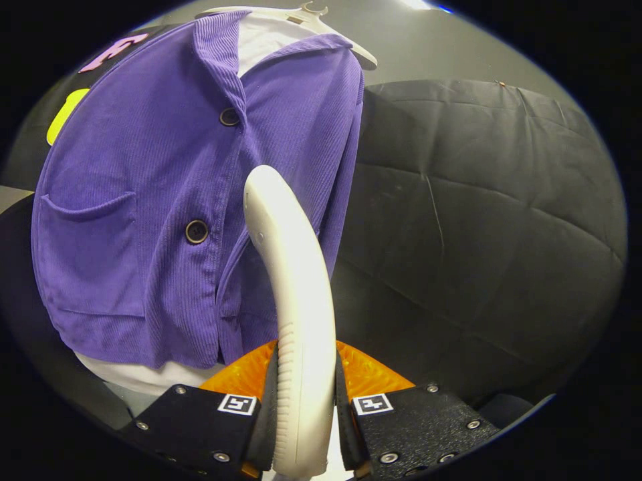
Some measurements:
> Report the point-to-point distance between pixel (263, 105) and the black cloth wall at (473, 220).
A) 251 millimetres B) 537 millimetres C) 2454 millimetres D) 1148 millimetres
B
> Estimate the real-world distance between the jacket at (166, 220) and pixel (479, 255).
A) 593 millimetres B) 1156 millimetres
A
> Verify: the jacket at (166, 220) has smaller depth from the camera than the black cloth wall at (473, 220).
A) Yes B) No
A
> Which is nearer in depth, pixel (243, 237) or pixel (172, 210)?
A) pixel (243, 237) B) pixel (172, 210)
B
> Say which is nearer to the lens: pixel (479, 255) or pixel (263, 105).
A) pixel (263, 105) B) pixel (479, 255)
A
